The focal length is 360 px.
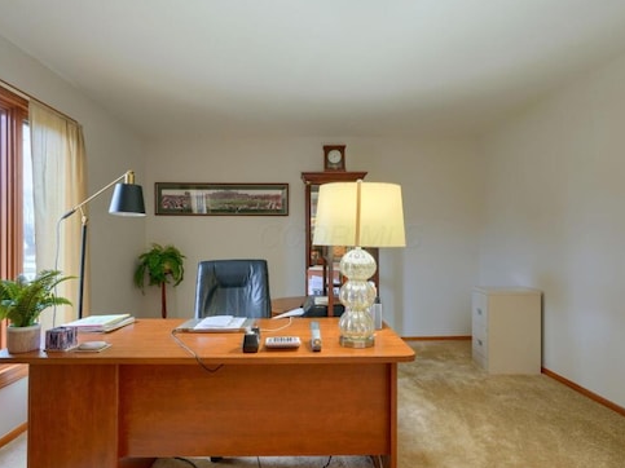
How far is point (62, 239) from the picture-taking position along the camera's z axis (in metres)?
2.62

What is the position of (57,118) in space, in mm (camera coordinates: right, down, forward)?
(-1746, -799, 2629)

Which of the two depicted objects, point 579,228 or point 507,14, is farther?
point 579,228

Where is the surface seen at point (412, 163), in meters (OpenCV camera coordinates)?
(1.17, -0.82, 4.09)

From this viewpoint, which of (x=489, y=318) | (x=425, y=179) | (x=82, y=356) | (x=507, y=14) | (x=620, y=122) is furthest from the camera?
(x=425, y=179)

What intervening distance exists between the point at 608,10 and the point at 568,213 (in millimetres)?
1452

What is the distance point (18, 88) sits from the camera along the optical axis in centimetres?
233

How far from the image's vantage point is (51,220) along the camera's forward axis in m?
2.54

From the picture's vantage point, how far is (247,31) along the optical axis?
205 cm

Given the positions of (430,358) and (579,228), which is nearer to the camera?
(579,228)

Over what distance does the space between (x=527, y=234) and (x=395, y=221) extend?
95.7 inches

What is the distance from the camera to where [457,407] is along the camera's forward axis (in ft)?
7.85

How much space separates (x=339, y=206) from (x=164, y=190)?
328cm

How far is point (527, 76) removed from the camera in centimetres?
249

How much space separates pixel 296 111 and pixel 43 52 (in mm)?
1796

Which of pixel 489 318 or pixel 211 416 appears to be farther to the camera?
pixel 489 318

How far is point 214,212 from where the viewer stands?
4181 millimetres

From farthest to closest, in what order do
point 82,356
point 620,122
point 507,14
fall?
point 620,122
point 507,14
point 82,356

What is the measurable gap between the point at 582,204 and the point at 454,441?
1.92 m

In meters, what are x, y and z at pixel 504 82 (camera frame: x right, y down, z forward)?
(1.44, -1.14, 2.58)

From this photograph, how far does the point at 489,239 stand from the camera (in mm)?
3883

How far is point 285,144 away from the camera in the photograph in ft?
13.6

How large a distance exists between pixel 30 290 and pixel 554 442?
2702mm
